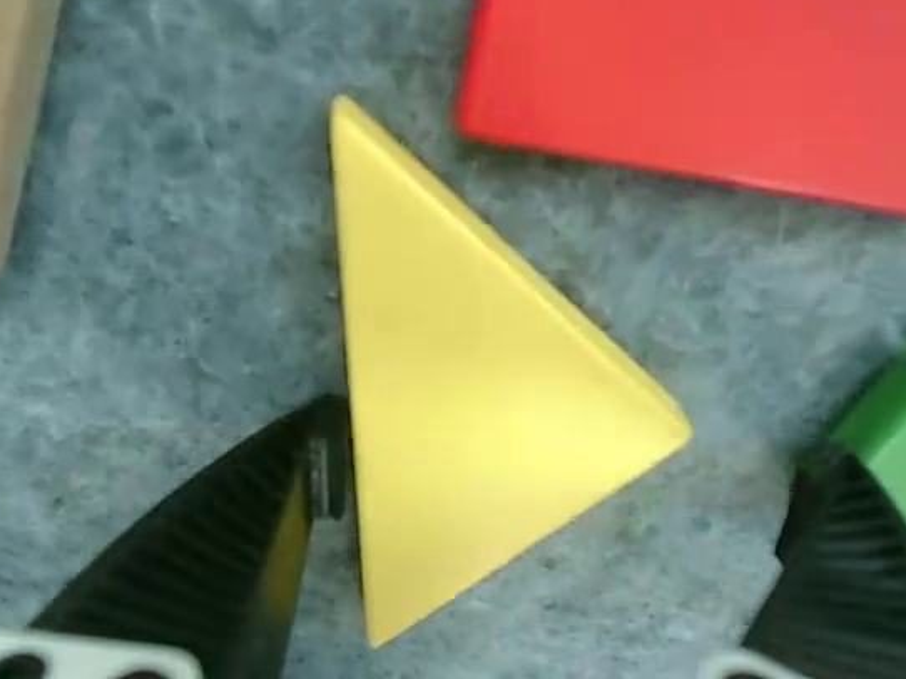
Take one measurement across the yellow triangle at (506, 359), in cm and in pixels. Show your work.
True size: about 3.9 cm
Edges: (348, 372), (624, 351)
Size in pixels = sqrt((624 - 348)^2 + (372 - 351)^2) = 277 px
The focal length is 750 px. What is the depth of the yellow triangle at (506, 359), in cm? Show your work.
Distance = focal length * true size / size in pixels = 750 * 3.9 / 277 = 10.6 cm
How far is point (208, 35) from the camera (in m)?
0.09
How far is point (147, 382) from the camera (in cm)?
11.5
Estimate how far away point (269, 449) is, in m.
0.10
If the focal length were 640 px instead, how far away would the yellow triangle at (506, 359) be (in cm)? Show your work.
Distance = focal length * true size / size in pixels = 640 * 3.9 / 277 = 9.0 cm
